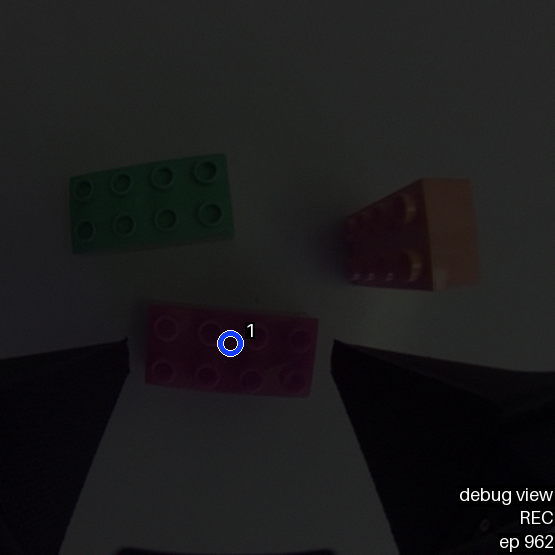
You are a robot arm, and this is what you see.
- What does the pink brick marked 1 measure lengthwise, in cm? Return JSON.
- {"value_cm": 6.3}
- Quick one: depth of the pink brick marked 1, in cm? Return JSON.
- {"value_cm": 12.4}
